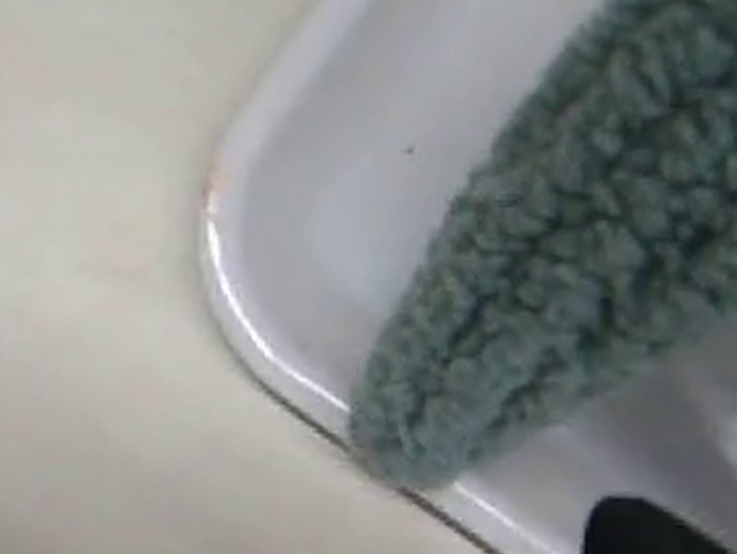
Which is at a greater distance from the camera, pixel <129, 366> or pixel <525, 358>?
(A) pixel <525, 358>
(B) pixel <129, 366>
(B) pixel <129, 366>
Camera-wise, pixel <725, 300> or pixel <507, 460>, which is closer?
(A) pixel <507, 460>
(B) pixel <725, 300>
(B) pixel <725, 300>
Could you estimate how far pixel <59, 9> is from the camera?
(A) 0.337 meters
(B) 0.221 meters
(B) 0.221 meters
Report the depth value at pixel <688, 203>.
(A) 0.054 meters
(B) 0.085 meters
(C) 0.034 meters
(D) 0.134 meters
(D) 0.134 meters
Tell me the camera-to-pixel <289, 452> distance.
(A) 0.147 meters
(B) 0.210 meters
(B) 0.210 meters
